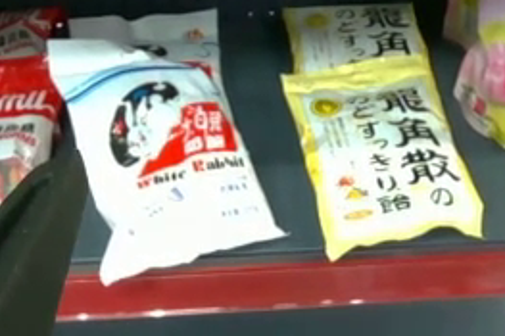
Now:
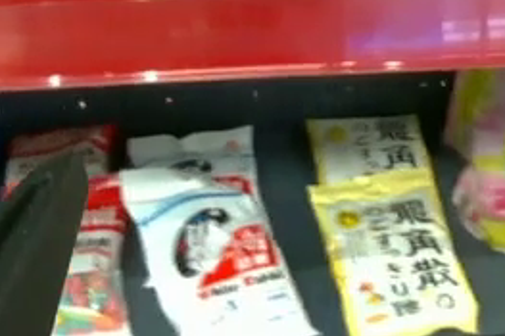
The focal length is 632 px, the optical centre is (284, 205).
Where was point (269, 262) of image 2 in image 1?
[225, 146]
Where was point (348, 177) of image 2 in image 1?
[329, 65]
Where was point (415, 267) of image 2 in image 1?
[406, 159]
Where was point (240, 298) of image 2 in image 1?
[188, 186]
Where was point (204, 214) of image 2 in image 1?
[147, 88]
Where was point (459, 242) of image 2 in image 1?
[461, 139]
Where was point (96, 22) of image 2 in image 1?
out of view
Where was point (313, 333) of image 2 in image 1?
[279, 233]
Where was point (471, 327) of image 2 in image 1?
[473, 229]
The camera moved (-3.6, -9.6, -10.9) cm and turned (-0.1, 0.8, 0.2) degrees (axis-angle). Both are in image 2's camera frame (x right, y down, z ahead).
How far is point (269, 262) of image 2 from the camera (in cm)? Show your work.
Same point in image 1: (225, 146)
Lens distortion: small
With the camera's turn undone = (225, 146) rotated by (0.1, -0.8, -0.2) degrees = (216, 145)
Parallax in y = 145 − 262 = -117 px
Pixels from centre = 145 − 205 = -60 px
Depth = (focal length × move down − pixels from centre × move ahead) ÷ parallax = (632 × (-9.6) − (-60) × (-10.9)) ÷ (-117) = (-6067.2 − 654) ÷ (-117) = -6721.2 ÷ (-117) = 57.4 cm
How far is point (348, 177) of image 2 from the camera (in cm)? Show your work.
Same point in image 1: (329, 65)
Lens distortion: small
With the camera's turn undone = (329, 65) rotated by (0.1, -0.8, -0.2) degrees = (320, 64)
Parallax in y = 64 − 177 = -113 px
Pixels from centre = 64 − 205 = -141 px
Depth = (focal length × move down − pixels from centre × move ahead) ÷ parallax = (632 × (-9.6) − (-141) × (-10.9)) ÷ (-113) = (-6067.2 − 1536.9) ÷ (-113) = -7604.1 ÷ (-113) = 67.3 cm
